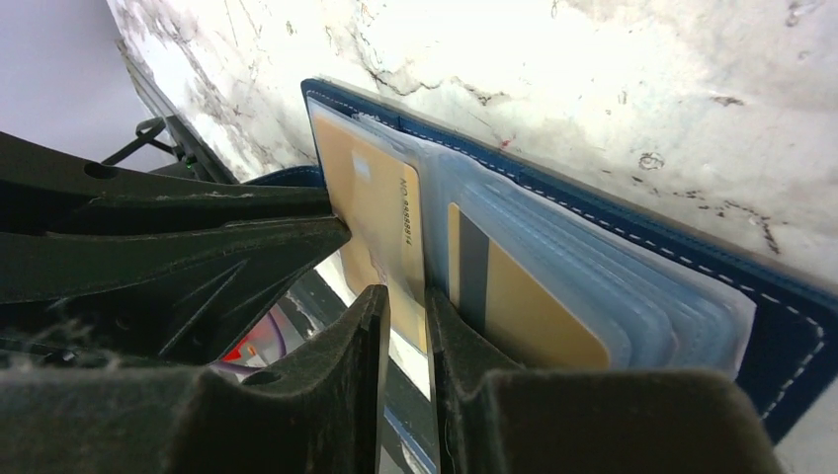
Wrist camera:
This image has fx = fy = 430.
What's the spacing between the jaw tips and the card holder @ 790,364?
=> 10.4 centimetres
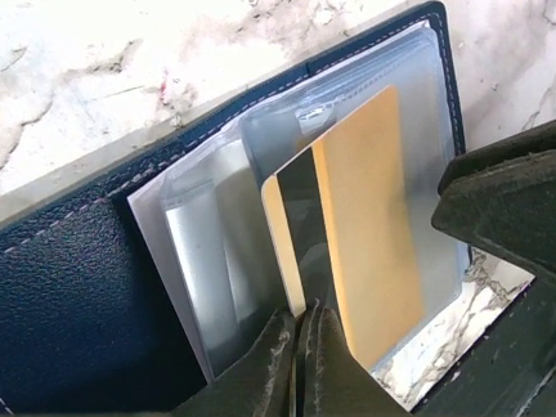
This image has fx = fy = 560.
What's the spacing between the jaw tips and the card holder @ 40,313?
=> 6.4 centimetres
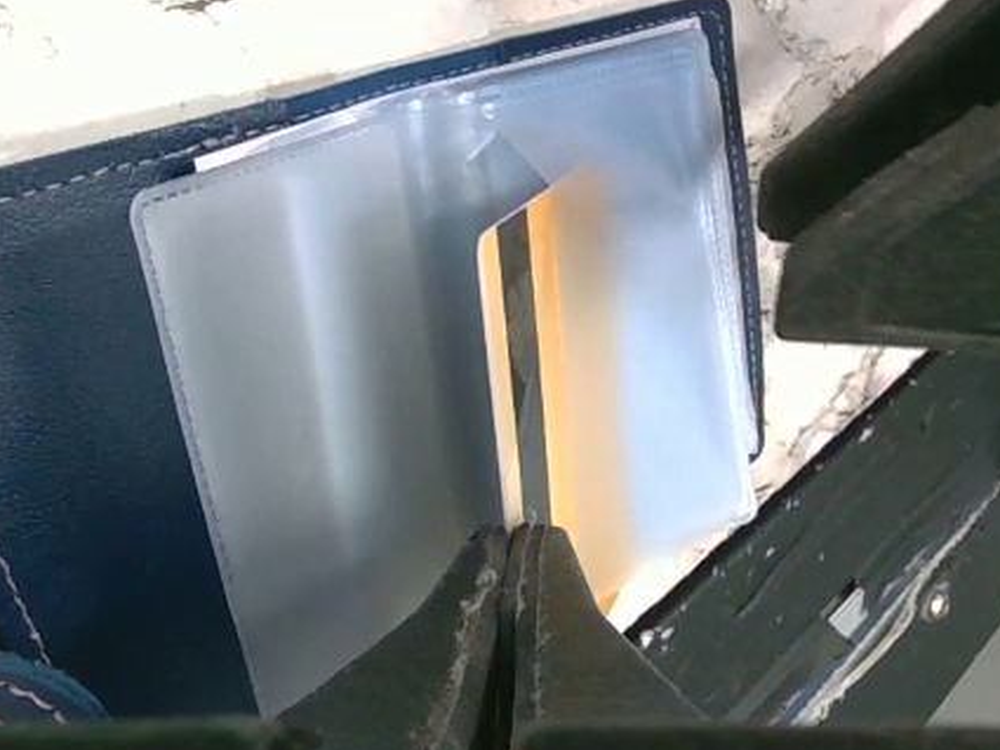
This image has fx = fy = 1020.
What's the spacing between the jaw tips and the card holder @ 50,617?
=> 6.4 centimetres
